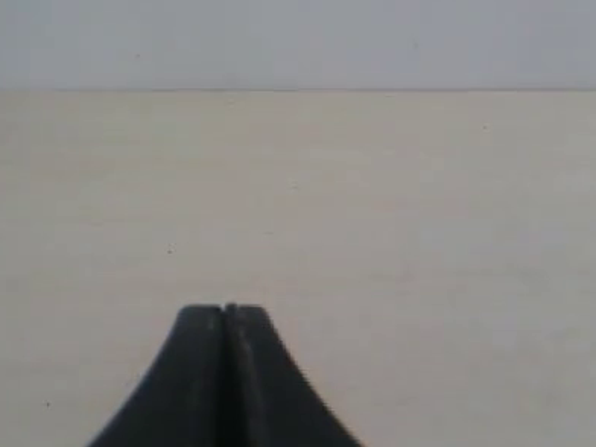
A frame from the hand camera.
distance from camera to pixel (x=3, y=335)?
40 centimeters

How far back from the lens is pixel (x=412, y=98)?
67 centimeters

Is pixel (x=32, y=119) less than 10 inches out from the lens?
No

